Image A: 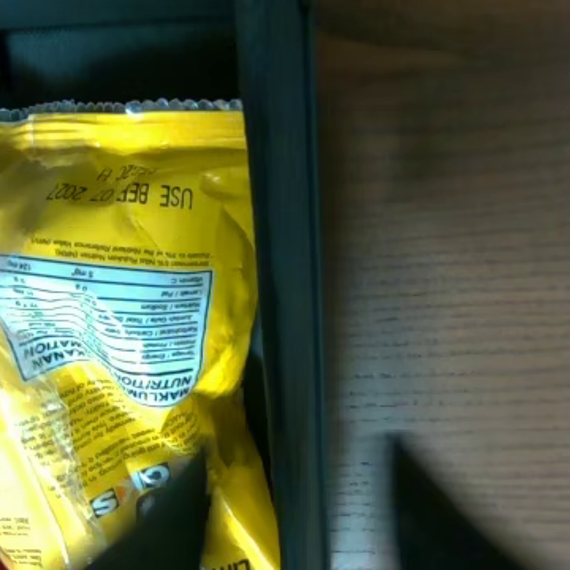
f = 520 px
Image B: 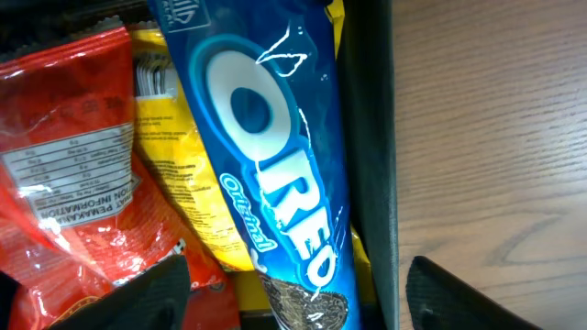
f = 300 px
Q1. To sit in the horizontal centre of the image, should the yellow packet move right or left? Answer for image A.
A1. Right

